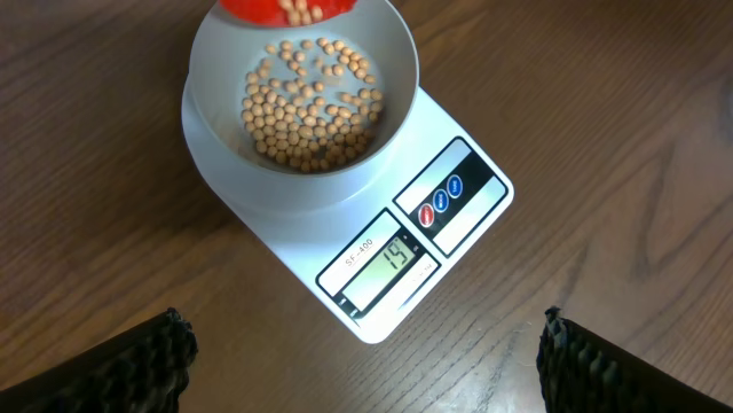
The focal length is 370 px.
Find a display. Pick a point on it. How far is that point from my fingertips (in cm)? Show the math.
Where the fingertips would meet: at (365, 339), depth ≈ 9.5 cm
Display: at (393, 258), depth ≈ 24.9 cm
Ahead = object depth − fingertip depth = 24.9 − 9.5 = 15.4 cm
Right of the fingertips ≈ 1.7 cm
Down from the fingertips ≈ 0.1 cm
Straight-line distance = √(ahead² + right² + down²) = √(15.4² + 1.7² + 0.1²) = 15.5 cm
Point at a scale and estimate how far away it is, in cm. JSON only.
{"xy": [370, 227], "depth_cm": 24.8}
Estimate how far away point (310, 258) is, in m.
0.240
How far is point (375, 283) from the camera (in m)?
0.245
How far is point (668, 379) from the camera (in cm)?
6.5
